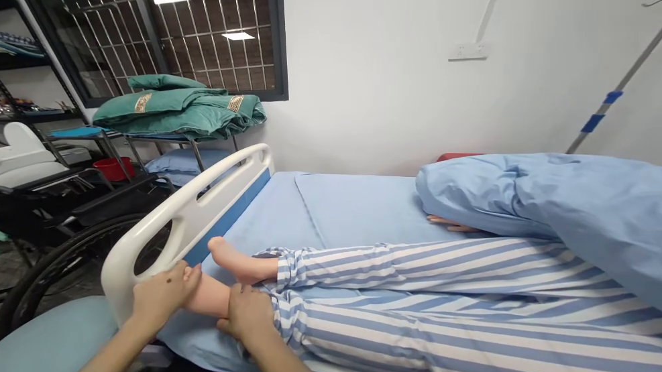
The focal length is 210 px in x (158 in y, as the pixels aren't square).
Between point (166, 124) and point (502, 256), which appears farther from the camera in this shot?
point (166, 124)

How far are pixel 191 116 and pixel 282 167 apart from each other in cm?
73.9

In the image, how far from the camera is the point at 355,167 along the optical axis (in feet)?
4.454

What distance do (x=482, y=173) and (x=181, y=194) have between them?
2.708ft

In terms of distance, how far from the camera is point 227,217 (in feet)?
2.191

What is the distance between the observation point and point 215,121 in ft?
3.034

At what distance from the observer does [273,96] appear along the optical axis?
131.1 cm

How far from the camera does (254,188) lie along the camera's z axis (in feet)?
2.814

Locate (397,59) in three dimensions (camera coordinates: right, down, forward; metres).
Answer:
(0.355, -0.900, 1.111)

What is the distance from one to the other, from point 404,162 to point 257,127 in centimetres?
98.9

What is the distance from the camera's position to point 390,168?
134.9cm

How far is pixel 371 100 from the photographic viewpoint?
117.9 cm

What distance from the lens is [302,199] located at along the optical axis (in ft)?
2.878

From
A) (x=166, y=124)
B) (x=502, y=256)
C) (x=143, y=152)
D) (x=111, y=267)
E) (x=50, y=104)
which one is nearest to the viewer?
(x=111, y=267)

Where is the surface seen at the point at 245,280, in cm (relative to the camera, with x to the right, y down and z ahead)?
(-20.5, 29.6, 50.5)

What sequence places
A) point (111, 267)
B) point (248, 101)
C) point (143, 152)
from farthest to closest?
point (143, 152), point (248, 101), point (111, 267)

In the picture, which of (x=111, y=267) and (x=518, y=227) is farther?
(x=518, y=227)

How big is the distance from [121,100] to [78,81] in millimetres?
971

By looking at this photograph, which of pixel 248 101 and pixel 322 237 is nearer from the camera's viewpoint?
pixel 322 237

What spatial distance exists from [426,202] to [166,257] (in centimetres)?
81.4

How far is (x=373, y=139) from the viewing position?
1.272 metres

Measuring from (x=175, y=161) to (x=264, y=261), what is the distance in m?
1.318

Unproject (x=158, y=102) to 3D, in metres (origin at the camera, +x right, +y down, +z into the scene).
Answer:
(-0.884, -0.564, 0.859)
